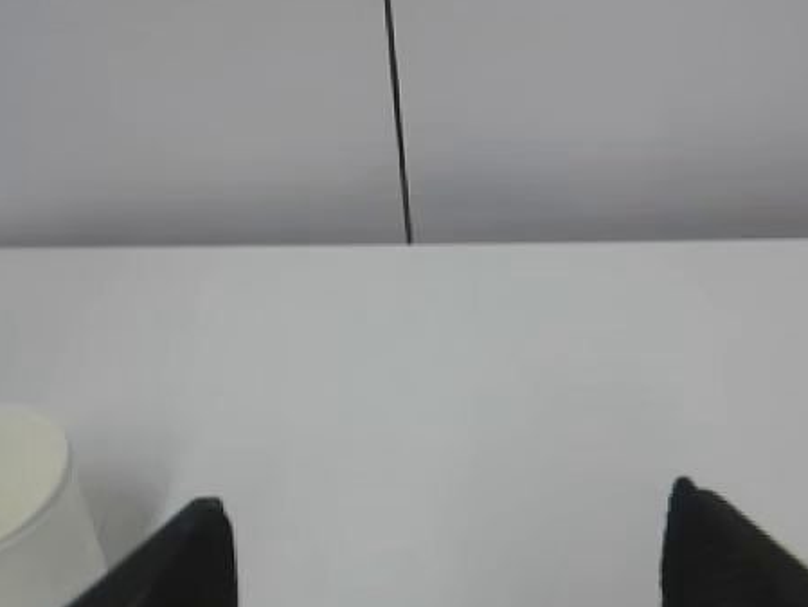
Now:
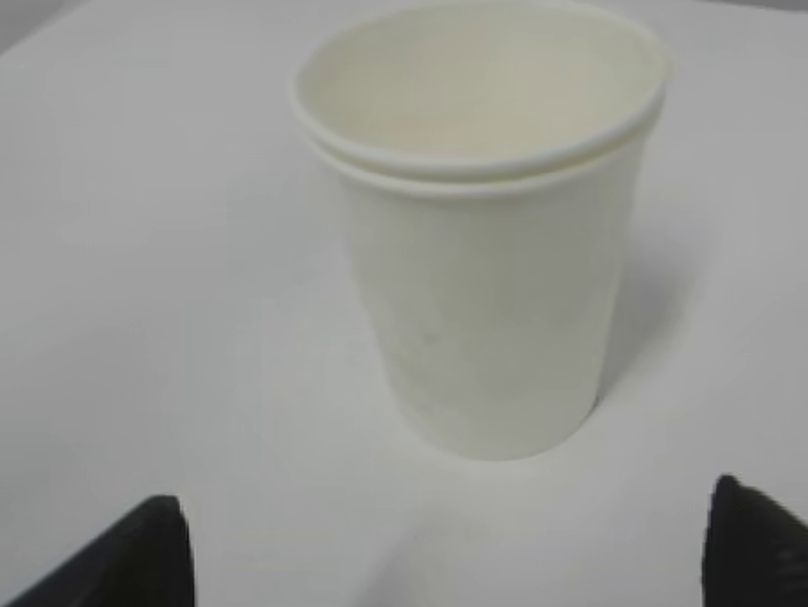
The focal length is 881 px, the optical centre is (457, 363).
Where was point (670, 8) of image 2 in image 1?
[172, 266]
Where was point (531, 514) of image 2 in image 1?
out of view
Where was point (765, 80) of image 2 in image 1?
[232, 323]
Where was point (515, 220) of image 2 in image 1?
[22, 557]
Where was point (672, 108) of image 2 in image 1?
[172, 361]
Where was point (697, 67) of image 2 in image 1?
[189, 320]
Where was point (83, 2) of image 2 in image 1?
out of view
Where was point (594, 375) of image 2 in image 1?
hidden
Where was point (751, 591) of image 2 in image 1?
on the gripper
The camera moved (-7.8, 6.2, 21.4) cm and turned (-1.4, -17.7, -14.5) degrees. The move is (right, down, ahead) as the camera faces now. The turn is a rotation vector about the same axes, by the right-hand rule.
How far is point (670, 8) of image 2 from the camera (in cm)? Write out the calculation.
In image 1: (172, 266)
Lens distortion: small
Corrected for the turn = (172, 266) rotated by (1.4, 17.7, 14.5) degrees = (484, 217)
Shift in y = 217 - 8 = 209 px
Pixels from centre = 217 - 363 = -146 px
Depth = (focal length × move down - pixels from centre × move ahead) / shift = (881 × 6.2 - (-146) × 21.4) / 209 = (5462.2 - (-3124.4)) / 209 = 8586.6 / 209 = 41.1 cm
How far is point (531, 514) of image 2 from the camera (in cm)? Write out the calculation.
In image 1: out of view, so can't triangulate
Estimated depth ≈ 20.4 cm
